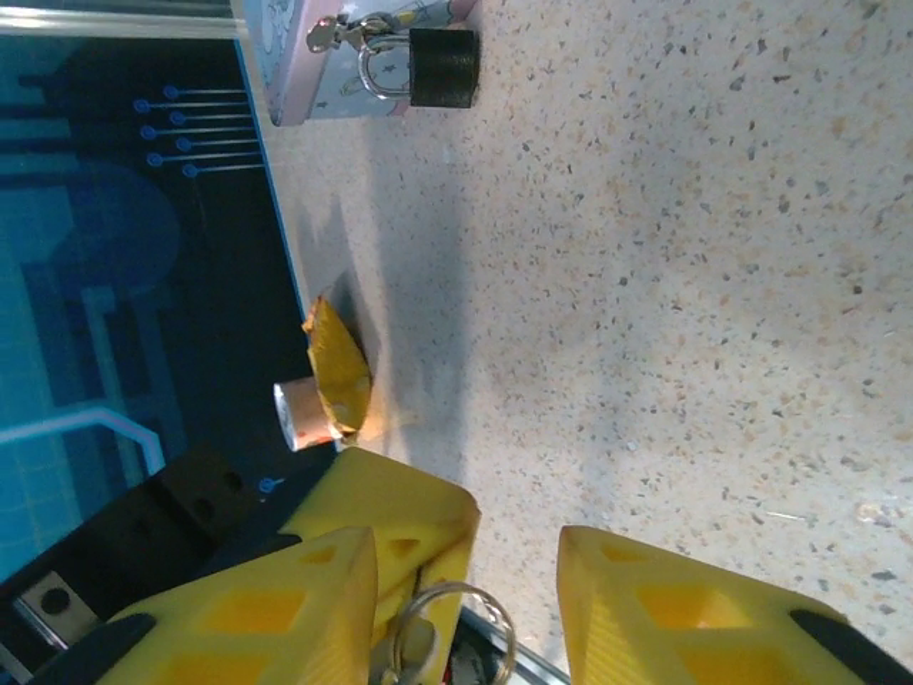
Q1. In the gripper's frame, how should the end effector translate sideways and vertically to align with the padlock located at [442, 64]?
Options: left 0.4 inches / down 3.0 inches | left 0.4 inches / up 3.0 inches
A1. left 0.4 inches / up 3.0 inches

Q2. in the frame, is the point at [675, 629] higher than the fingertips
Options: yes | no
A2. no

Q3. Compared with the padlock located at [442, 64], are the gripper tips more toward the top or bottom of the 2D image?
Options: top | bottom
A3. bottom

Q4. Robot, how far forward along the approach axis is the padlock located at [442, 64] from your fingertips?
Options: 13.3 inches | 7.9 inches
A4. 7.9 inches

